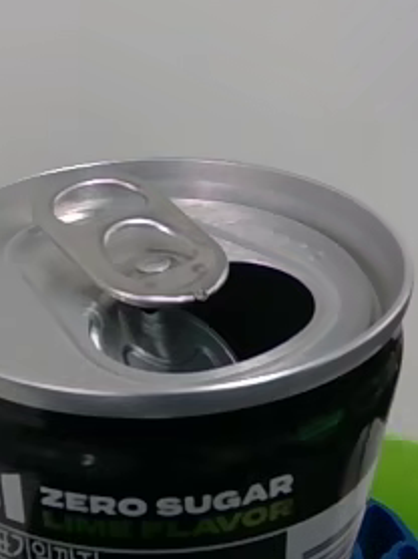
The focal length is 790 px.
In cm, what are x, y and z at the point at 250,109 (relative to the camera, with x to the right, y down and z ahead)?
(2.7, -11.2, 51.7)

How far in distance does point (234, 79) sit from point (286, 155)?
0.246 feet

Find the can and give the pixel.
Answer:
(153, 449)

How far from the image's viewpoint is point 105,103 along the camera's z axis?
43.9 cm

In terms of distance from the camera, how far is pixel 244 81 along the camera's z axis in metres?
0.51

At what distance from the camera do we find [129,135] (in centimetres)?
45.4

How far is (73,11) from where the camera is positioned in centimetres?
41.3

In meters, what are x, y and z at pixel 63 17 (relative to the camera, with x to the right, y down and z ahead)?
(-0.077, -0.139, 0.410)

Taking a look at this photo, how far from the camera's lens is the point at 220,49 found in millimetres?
488

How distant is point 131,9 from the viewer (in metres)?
0.44

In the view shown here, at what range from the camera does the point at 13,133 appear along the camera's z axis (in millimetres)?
404

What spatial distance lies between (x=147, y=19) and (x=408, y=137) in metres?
0.28

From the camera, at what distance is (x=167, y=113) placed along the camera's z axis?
1.543 ft
